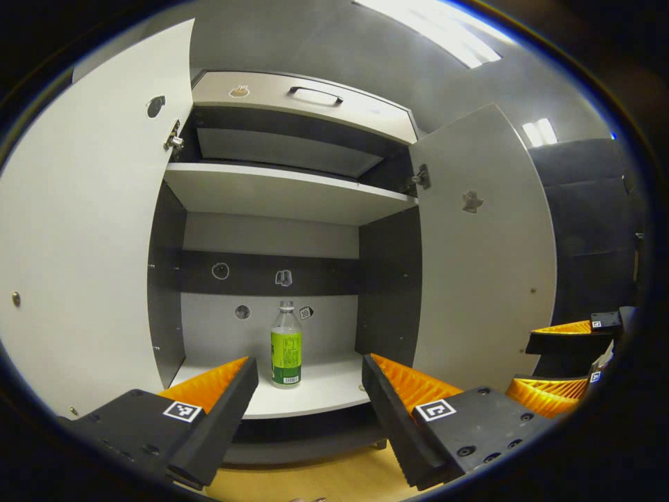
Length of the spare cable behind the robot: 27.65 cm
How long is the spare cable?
27.65 cm
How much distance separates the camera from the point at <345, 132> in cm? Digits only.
42.4
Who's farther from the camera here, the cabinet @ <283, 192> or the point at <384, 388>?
cabinet @ <283, 192>
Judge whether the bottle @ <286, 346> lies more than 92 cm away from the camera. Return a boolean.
false
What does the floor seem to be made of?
Wood or a wood-look material.
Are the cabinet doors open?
Yes, they're open.
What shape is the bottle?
The bottle is roughly cylindrical with a narrower neck.
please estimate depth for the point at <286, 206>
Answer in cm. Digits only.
49.3
